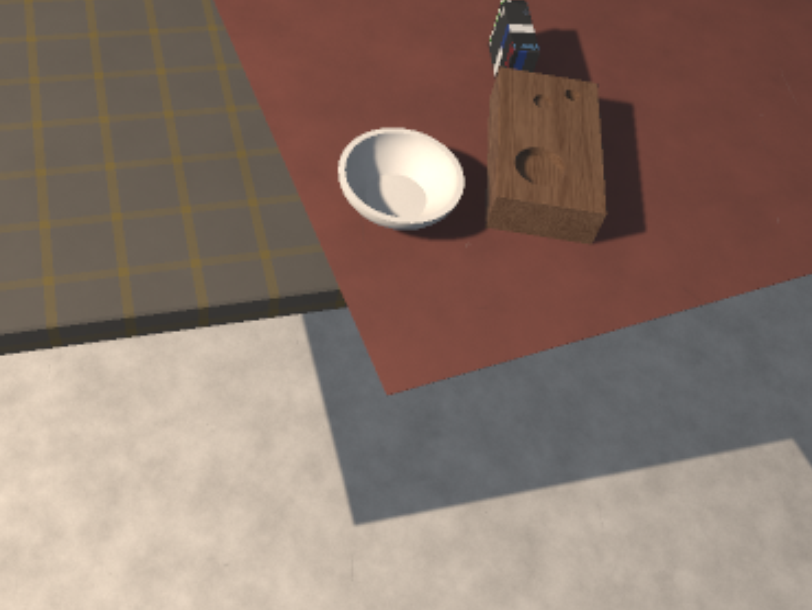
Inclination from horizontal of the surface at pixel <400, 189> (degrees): 0
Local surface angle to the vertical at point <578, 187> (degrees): 90
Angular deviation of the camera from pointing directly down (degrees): 36
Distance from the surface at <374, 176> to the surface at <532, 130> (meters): 0.13
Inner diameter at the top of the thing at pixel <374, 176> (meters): 0.09
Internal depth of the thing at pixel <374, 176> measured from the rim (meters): 0.03
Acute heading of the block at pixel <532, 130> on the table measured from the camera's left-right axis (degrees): 86
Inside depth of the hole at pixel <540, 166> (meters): 0.01
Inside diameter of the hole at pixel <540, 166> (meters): 0.04
